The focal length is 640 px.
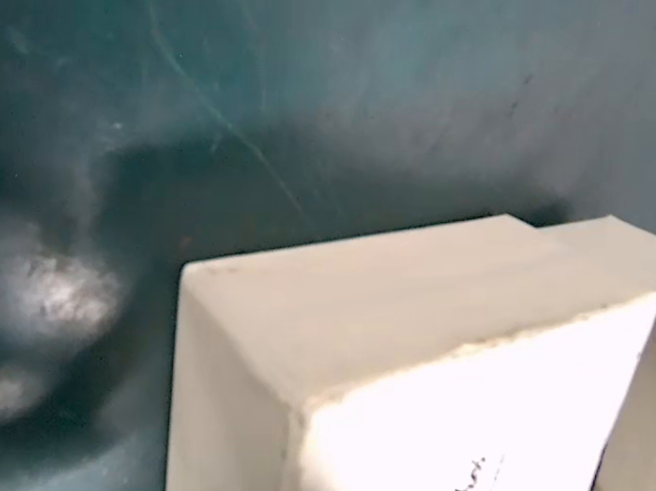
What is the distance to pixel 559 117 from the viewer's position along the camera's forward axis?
14.0 centimetres

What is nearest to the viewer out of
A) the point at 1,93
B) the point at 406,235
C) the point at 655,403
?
the point at 1,93

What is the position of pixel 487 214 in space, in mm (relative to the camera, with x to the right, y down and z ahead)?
(33, -7, 139)

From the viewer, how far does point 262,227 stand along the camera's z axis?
10.4 centimetres

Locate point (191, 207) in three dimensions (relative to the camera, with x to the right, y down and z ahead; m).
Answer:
(-0.021, -0.005, 0.094)

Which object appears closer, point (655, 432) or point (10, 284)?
point (10, 284)

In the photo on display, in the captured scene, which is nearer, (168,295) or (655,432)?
(168,295)

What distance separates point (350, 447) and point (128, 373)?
3.7 centimetres

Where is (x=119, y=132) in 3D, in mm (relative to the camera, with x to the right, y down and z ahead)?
(-28, -14, 83)

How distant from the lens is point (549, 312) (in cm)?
11.0

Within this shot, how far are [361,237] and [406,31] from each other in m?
0.035

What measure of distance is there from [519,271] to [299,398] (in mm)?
58

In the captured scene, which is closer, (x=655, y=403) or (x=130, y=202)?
(x=130, y=202)

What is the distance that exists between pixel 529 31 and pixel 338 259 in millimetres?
56

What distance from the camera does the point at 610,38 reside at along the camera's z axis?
141 millimetres

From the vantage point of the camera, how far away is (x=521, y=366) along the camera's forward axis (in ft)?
0.343

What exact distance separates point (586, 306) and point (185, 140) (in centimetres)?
7.3

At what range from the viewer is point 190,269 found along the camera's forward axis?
9.8 cm

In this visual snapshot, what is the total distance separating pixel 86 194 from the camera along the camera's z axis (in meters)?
0.083

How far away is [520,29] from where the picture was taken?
0.401 feet

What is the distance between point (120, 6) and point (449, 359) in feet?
0.205

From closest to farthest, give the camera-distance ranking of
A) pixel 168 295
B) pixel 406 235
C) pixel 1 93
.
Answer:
1. pixel 1 93
2. pixel 168 295
3. pixel 406 235

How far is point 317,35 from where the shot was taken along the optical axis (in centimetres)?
9.5
